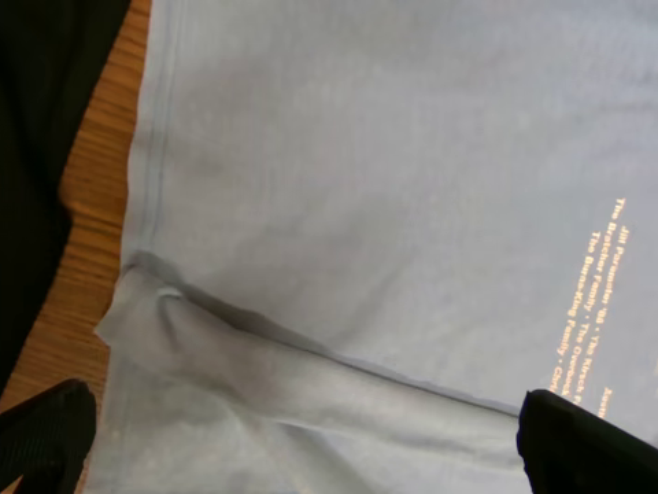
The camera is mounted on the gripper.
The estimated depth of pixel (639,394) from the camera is 276 mm.
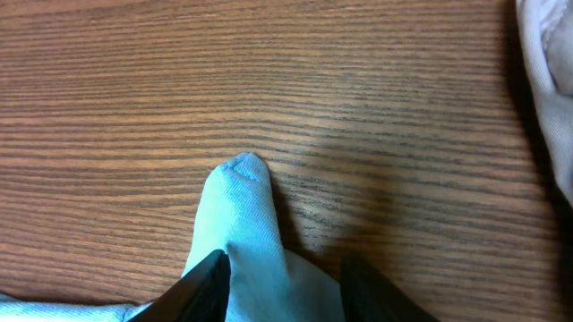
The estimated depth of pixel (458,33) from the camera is 112 mm.
